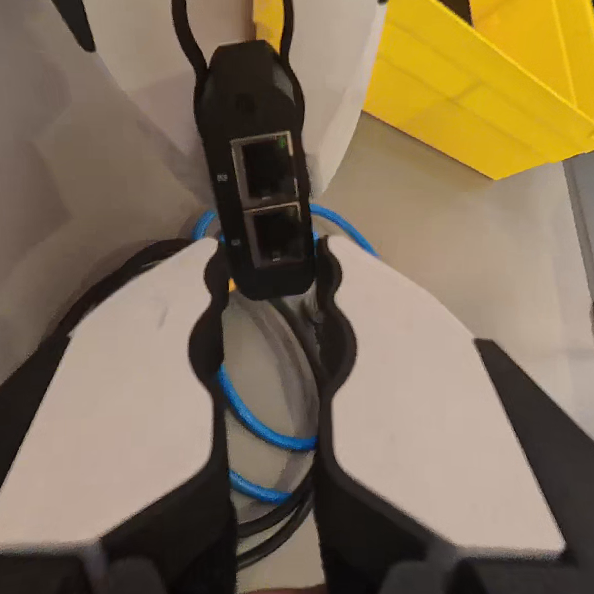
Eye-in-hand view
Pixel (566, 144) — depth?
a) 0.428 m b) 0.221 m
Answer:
a) 0.428 m
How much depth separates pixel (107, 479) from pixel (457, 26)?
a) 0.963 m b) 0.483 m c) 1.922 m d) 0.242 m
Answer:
d) 0.242 m
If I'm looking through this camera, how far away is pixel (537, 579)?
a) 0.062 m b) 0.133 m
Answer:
a) 0.062 m
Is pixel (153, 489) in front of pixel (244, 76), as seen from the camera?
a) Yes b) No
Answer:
a) Yes
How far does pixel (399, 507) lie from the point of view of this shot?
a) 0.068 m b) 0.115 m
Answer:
a) 0.068 m
